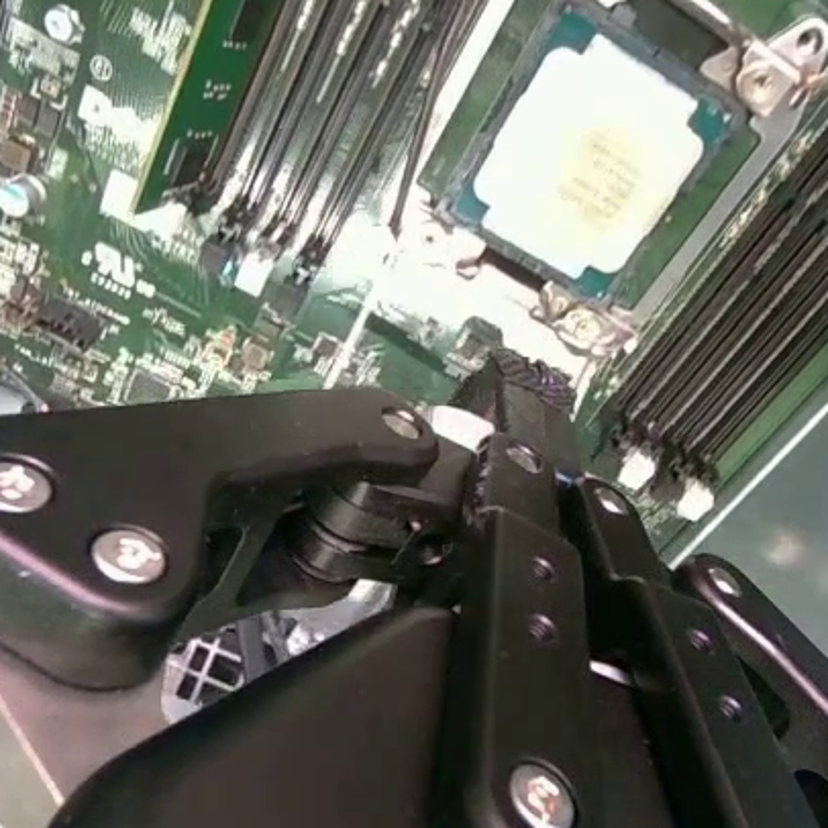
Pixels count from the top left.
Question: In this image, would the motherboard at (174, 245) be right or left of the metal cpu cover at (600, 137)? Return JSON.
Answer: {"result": "left"}

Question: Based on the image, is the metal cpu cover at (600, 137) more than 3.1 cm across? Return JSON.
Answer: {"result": true}

